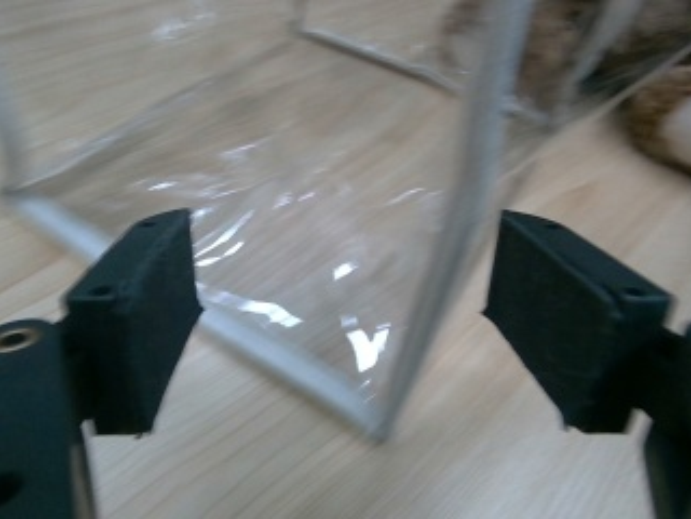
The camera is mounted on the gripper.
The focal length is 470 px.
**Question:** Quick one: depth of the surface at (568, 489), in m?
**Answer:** From the lens, the surface at (568, 489) is about 0.175m away.

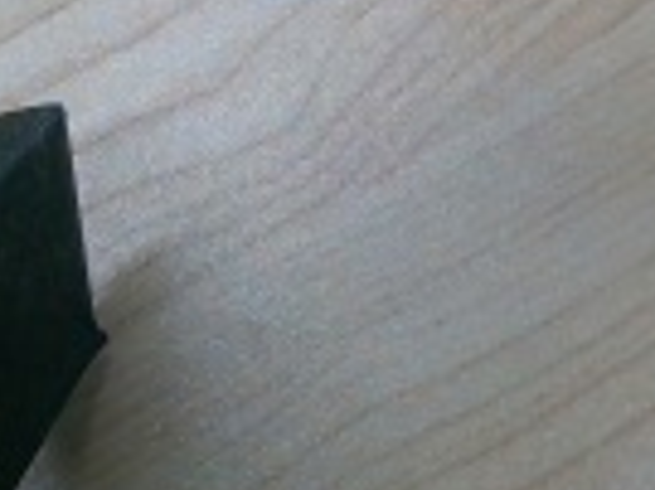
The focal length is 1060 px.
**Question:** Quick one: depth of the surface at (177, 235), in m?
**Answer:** From the lens, the surface at (177, 235) is about 0.114m away.

